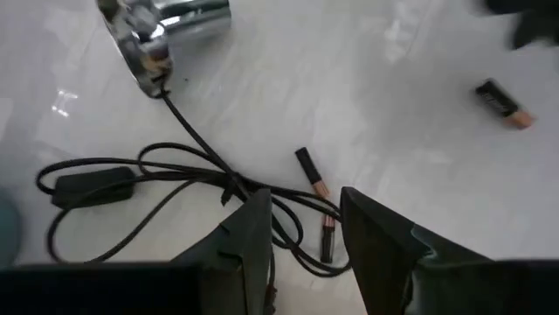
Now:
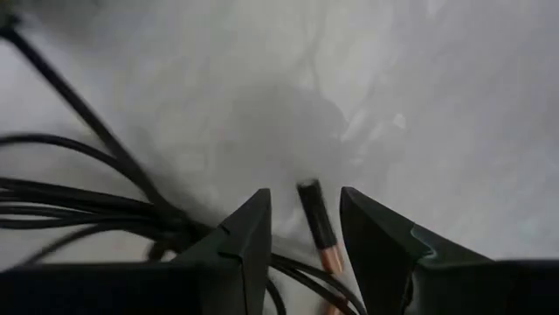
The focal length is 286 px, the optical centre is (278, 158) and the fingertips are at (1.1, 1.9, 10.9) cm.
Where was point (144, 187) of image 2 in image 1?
[218, 164]
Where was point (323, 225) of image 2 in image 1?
[312, 169]
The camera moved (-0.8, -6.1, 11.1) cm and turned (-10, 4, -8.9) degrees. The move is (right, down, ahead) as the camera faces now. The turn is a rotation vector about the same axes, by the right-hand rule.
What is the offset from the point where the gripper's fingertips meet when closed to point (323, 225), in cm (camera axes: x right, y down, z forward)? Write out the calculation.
In image 1: (312, 169)
Lens distortion: small
Corrected for the turn = (312, 169) rotated by (10, -4, 8.9) degrees = (294, 123)
Disparity in y = 123 - 225 = -102 px
Pixels from centre = 123 - 158 = -35 px
Depth = (focal length * move down - pixels from centre * move ahead) / disparity = (286 * (-6.1) - (-35) * 11.1) / (-102) = (-1744.6 - (-388.5)) / (-102) = -1356.1 / (-102) = 13.3 cm
Right of the camera = (x - centre x) * depth / focal length = (323 - 278) * 13.3 / 286 = 2.1 cm
Down from the camera = (y - centre y) * depth / focal length = (225 - 158) * 13.3 / 286 = 3.1 cm
From the fingertips = (right, down, depth) - fingertips = (2.1, 3.1, 13.3) - (1.1, 1.9, 10.9) = (1.0, 1.2, 2.4) cm
Is that point where the fingertips would close? no
